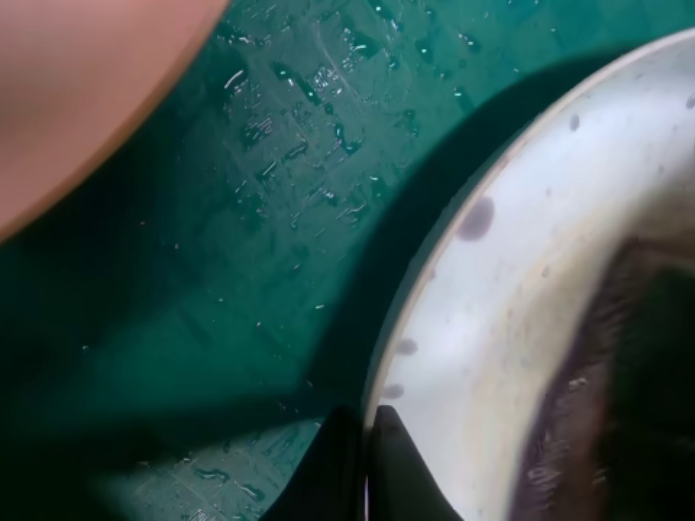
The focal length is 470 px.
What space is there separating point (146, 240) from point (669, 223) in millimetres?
133

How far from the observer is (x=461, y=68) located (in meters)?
0.099

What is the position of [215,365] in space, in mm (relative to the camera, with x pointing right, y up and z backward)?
(-26, -21, -94)

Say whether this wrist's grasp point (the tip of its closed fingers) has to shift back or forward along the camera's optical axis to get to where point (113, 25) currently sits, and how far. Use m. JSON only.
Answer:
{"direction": "back", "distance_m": 0.023}

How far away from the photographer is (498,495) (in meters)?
0.125

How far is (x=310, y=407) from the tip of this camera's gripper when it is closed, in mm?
13

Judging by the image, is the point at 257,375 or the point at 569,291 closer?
the point at 257,375

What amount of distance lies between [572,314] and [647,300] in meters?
0.022

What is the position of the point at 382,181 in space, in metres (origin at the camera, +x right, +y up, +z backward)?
(0.007, 0.016, -0.098)

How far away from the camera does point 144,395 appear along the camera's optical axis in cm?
9.1

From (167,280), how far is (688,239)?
14.0cm

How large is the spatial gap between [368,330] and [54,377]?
2.37 inches

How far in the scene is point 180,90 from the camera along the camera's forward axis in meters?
0.082

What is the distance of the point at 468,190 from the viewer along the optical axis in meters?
0.103

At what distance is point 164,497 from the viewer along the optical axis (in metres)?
0.096

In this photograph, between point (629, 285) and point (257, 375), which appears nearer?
point (257, 375)

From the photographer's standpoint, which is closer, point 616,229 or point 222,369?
point 222,369

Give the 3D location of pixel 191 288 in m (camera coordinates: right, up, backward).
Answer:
(-0.029, -0.005, -0.090)

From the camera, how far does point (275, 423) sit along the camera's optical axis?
101mm

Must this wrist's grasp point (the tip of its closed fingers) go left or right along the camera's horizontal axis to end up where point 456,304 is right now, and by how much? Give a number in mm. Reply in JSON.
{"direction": "right", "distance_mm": 23}

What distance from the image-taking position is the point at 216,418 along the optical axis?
0.096 m

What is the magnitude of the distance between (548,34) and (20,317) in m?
0.120

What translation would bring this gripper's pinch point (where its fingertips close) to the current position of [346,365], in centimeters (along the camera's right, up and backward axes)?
(-0.2, 1.1, -0.8)

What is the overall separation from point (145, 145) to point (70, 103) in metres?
0.015

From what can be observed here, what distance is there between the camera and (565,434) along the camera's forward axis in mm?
125
